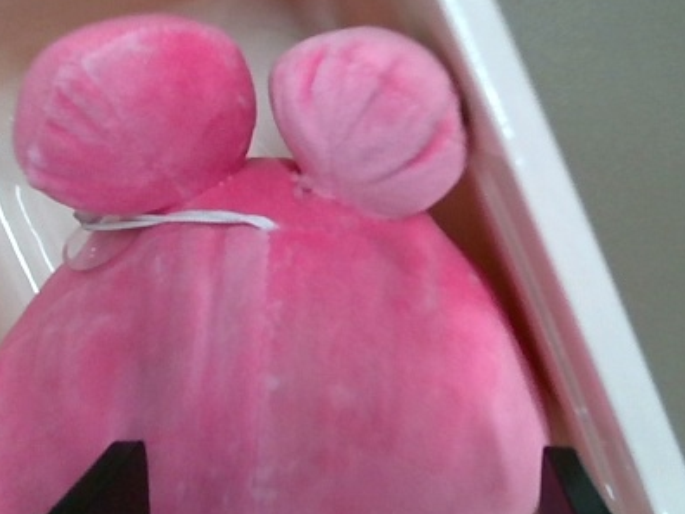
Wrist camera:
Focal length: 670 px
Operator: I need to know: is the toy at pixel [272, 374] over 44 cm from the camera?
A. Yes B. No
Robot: B
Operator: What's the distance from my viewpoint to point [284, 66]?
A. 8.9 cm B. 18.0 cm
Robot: B
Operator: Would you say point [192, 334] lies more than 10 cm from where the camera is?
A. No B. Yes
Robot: B
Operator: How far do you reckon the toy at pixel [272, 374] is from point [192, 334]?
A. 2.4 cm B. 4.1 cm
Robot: A
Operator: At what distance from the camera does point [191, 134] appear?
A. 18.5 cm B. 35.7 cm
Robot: A
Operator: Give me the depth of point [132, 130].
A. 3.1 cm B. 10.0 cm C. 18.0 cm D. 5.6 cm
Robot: C
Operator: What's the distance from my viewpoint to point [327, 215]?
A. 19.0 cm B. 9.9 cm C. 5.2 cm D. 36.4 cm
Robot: A
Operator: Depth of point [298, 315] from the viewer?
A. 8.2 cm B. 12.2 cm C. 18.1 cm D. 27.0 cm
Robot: C
